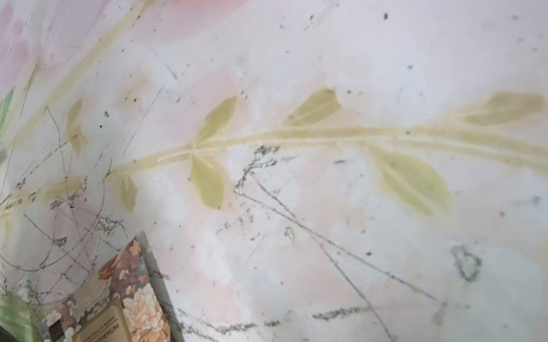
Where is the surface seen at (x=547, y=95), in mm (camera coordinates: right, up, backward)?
(74, 19, -135)

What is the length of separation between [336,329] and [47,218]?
0.588 ft

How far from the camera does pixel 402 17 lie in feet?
0.523

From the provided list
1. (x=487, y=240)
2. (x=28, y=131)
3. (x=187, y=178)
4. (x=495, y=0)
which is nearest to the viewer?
(x=487, y=240)

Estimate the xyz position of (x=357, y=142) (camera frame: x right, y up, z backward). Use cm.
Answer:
(2.7, 0.9, -15.1)

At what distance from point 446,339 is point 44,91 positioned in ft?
0.883

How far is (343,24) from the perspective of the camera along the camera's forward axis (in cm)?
16.8

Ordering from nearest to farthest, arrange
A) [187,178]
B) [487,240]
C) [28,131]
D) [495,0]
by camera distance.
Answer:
[487,240], [495,0], [187,178], [28,131]

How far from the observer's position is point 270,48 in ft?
0.588

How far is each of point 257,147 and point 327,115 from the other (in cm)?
2.9

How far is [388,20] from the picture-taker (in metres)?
0.162

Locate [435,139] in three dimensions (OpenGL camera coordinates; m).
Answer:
(0.049, 0.009, -0.142)

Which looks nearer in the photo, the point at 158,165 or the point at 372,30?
the point at 372,30

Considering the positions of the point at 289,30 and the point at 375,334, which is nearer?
the point at 375,334

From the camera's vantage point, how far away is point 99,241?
0.611ft

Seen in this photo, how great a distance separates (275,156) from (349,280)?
53 millimetres

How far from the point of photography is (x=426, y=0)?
0.158 m

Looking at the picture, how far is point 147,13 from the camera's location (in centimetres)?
22.4

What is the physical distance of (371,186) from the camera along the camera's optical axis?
0.144m

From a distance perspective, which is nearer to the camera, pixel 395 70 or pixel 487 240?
pixel 487 240

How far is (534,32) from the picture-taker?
142 millimetres

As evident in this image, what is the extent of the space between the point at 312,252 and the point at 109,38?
18.3cm

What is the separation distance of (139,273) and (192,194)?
0.043 m
